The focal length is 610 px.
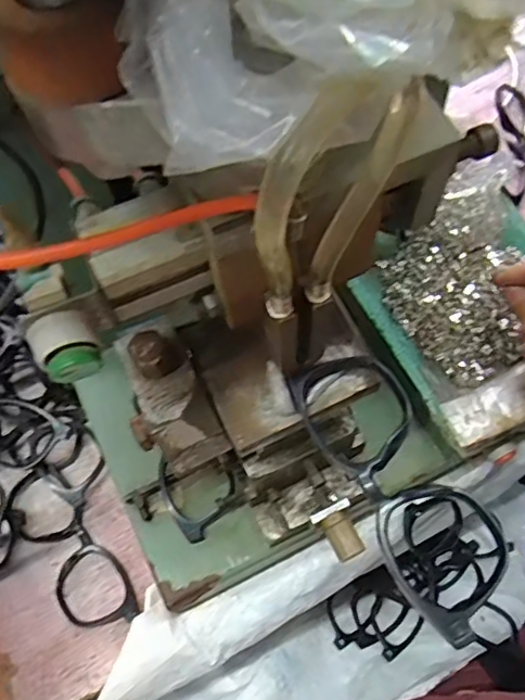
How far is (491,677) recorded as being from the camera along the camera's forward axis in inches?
18.78

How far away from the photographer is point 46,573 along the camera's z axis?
0.439 metres

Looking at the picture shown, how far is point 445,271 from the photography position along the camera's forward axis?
0.449m

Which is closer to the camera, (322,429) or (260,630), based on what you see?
(322,429)

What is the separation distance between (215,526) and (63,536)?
12.0cm

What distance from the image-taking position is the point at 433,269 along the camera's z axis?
44.9 cm

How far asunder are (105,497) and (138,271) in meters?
0.299

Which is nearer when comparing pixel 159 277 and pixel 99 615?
pixel 159 277

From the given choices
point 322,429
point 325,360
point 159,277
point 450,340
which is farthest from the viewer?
point 450,340

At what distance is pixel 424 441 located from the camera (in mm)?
428

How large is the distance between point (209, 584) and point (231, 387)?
0.164 meters

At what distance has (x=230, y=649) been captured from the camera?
0.413 metres

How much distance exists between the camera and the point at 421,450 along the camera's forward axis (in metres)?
0.427

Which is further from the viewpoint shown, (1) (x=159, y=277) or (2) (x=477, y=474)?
(2) (x=477, y=474)

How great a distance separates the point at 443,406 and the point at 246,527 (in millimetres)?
154

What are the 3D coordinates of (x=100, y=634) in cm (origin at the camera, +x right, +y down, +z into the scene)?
(-11.3, 19.8, 41.9)

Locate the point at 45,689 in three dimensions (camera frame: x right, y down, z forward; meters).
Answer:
(-0.147, 0.229, 0.405)

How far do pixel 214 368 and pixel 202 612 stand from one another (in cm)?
21.0

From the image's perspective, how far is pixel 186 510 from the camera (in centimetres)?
41.0

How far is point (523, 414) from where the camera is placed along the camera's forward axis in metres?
0.403

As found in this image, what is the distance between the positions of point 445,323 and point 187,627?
11.02 inches

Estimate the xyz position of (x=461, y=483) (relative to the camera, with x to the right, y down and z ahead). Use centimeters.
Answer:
(15.3, 10.3, 45.9)

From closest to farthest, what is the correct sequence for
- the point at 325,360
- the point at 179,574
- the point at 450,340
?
the point at 325,360, the point at 179,574, the point at 450,340
